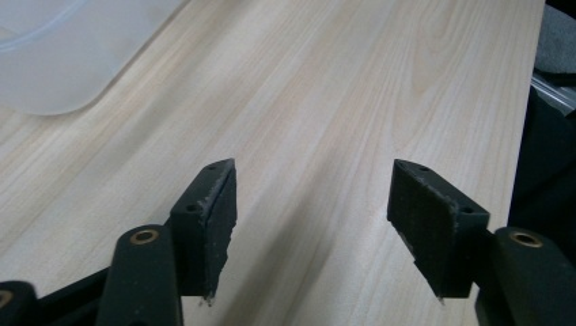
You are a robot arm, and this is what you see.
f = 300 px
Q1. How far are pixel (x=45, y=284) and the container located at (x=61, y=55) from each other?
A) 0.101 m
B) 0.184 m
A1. A

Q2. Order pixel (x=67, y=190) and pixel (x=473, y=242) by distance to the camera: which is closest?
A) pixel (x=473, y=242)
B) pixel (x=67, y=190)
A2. A

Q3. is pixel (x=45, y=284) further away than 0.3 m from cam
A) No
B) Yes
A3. A

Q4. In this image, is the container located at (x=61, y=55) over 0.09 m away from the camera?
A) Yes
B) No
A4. A

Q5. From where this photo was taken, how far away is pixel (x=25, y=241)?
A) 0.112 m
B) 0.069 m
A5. A

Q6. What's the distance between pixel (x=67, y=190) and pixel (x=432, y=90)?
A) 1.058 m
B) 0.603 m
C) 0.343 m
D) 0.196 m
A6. D

